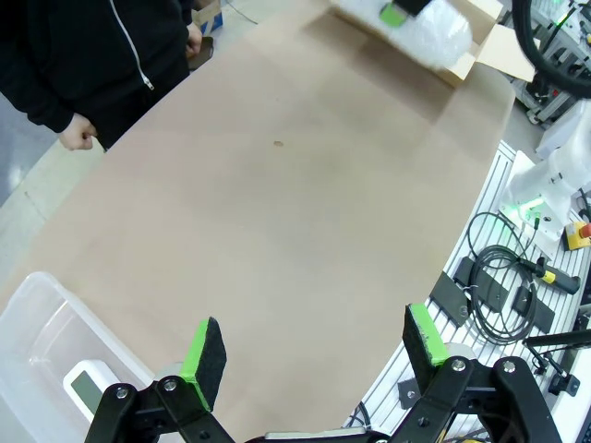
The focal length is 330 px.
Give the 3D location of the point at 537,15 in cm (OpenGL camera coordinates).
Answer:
(123.8, 107.0, -111.8)

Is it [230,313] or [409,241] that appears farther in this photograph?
[409,241]

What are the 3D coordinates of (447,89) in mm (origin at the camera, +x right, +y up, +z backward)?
(345, 306, -659)

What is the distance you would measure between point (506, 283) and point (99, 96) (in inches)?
39.39

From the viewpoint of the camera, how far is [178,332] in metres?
0.459

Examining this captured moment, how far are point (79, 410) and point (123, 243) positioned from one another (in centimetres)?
29.2

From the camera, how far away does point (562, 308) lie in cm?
67.4

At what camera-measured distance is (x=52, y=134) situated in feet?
4.925

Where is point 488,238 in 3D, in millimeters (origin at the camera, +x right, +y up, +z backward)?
(474, -33, -723)

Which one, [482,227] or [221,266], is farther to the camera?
[482,227]

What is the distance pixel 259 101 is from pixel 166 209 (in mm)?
261

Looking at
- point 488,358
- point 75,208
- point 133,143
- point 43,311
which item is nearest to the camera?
point 43,311

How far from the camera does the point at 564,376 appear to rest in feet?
1.846

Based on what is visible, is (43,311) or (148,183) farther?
(148,183)

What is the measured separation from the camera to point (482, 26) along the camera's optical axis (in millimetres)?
683

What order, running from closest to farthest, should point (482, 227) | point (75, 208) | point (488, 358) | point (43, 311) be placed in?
point (43, 311) < point (75, 208) < point (488, 358) < point (482, 227)

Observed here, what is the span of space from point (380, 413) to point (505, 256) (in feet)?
1.549

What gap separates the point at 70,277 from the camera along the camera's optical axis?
1.512ft

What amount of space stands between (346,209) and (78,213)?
0.463 m

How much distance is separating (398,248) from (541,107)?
7.094ft

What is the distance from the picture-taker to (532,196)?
2.243 feet

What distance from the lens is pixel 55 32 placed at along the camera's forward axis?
400mm

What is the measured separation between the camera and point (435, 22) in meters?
0.276
